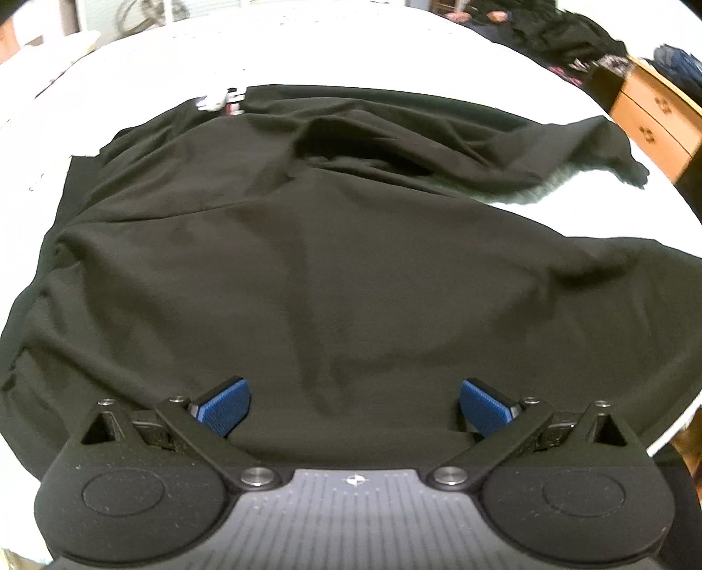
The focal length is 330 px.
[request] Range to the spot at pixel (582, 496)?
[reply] Approx. 4 cm.
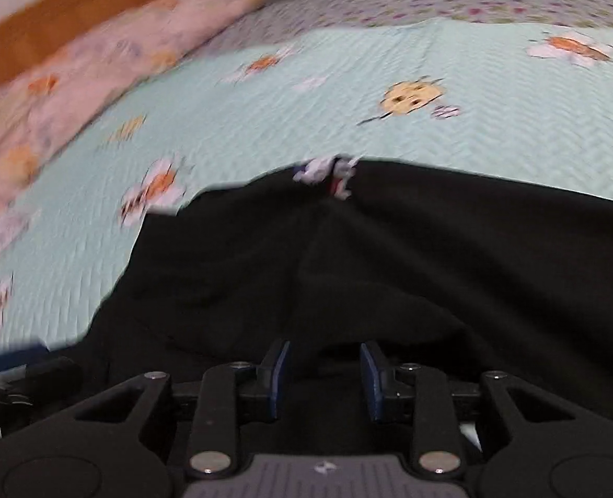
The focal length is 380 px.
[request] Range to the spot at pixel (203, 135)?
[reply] Approx. 57 cm.
